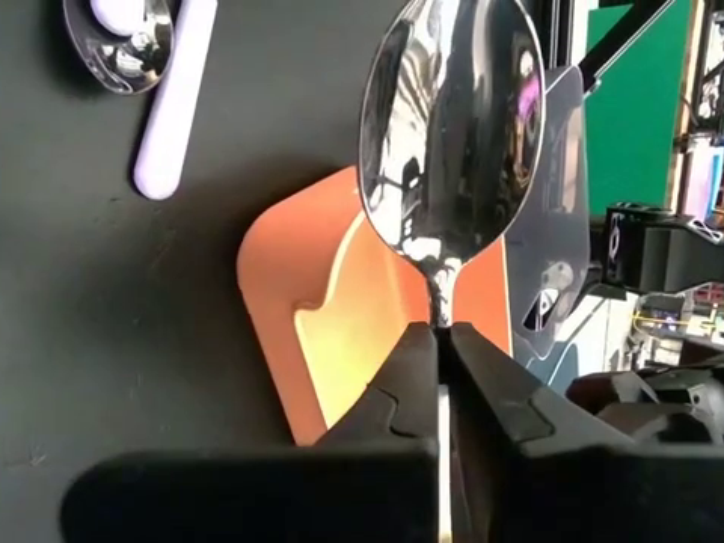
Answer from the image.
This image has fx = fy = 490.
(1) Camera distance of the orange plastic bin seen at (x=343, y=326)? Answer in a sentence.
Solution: The distance from the camera to the orange plastic bin seen at (x=343, y=326) comes out to 310 mm.
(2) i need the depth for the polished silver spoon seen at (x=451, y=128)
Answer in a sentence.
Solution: The distance from the camera to the polished silver spoon seen at (x=451, y=128) comes out to 104 mm.
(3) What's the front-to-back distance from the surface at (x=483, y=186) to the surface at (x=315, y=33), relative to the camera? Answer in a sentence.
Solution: The surface at (x=315, y=33) sits deeper in the scene than the surface at (x=483, y=186), by 155 mm.
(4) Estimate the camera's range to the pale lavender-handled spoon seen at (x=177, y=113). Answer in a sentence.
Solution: As far as I can tell, the pale lavender-handled spoon seen at (x=177, y=113) is 203 mm from the camera.
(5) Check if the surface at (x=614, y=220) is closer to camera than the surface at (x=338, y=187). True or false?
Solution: false
